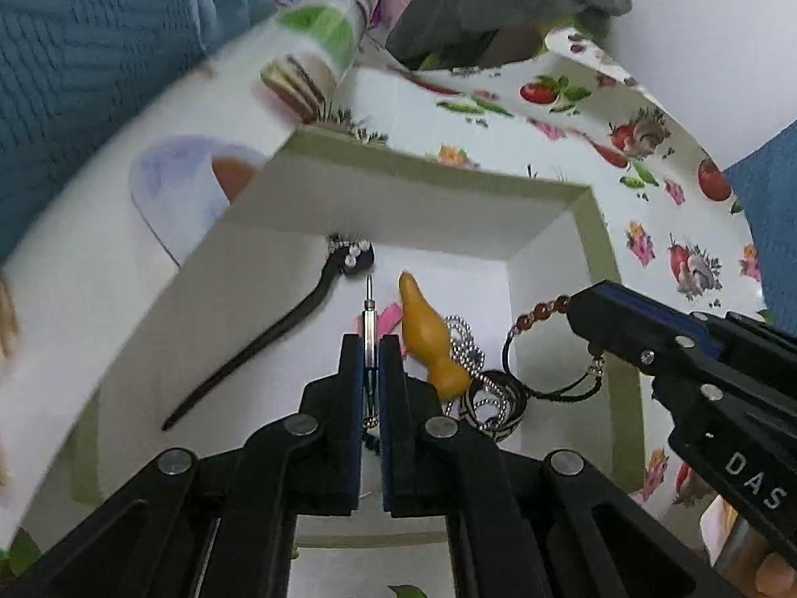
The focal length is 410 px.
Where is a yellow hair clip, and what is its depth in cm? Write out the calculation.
Location: (430, 329)
Endpoints: (399, 277), (454, 399)
Span in pixels = √((454 − 399)² + (399 − 277)²) = 134 px
Physical span ≈ 8.6 cm
Distance = focal length × physical span ÷ span in pixels = 410 × 8.6 ÷ 134 = 26.3 cm
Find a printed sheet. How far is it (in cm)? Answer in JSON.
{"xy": [123, 230], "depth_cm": 11.2}
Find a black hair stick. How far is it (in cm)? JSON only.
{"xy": [269, 336], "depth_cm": 23.0}
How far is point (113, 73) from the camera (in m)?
0.192
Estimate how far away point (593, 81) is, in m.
0.584
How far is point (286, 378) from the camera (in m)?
0.228
